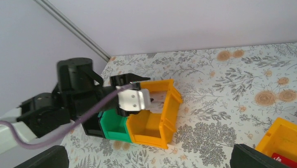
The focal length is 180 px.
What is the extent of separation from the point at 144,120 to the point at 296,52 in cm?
42.5

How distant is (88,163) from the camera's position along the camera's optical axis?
612mm

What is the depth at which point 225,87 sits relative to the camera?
1.542ft

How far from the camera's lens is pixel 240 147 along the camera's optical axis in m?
0.088

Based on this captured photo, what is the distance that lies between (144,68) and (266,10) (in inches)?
17.41

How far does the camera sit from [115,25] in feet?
2.271

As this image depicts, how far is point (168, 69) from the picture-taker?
642 millimetres

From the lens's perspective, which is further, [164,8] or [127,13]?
[127,13]

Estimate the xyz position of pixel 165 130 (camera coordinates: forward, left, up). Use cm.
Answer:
(43.7, -4.2, -11.7)

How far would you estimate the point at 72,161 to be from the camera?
67.0cm

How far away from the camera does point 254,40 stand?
48.4cm

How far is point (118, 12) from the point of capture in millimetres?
618

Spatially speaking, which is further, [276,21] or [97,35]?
[97,35]

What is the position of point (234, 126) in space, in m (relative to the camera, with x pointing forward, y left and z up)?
(0.403, -0.197, -0.097)

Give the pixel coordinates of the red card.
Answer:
(294,164)

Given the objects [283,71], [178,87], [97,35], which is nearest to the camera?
[283,71]

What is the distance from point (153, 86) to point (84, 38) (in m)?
0.521

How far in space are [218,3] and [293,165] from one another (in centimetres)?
36.9
